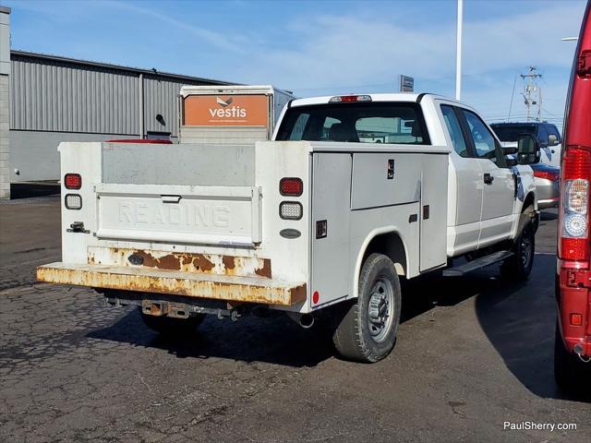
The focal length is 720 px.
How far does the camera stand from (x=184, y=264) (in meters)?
5.29

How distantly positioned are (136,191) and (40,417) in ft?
5.65

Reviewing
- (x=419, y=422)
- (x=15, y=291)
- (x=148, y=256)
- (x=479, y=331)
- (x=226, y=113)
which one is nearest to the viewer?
(x=419, y=422)

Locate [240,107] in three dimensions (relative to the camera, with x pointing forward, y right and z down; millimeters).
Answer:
(11836, -899, -1865)

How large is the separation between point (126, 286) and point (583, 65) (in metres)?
3.38

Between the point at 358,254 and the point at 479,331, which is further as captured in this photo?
the point at 479,331

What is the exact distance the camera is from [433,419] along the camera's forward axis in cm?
462

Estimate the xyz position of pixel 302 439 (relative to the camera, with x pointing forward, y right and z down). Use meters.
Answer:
(4.27, 0.04, 1.29)

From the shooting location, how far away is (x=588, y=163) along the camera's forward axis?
14.0 feet

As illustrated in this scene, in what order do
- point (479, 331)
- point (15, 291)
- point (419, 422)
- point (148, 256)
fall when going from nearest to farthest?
point (419, 422), point (148, 256), point (479, 331), point (15, 291)

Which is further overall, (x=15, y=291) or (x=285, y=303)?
(x=15, y=291)

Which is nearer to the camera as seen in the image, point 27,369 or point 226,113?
point 27,369

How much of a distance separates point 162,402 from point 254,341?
5.50 ft

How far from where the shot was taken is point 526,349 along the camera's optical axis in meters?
6.27

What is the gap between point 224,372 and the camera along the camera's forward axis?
5.59 m

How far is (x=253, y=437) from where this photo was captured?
14.1 ft

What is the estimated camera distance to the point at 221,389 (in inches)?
203

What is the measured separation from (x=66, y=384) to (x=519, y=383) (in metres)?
3.33

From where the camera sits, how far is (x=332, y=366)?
570 centimetres

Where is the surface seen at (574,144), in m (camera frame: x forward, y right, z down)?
(4.30, 1.66, -0.46)

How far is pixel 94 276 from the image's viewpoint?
533 cm

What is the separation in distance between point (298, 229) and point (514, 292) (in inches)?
193

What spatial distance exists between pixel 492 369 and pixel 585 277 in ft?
5.47
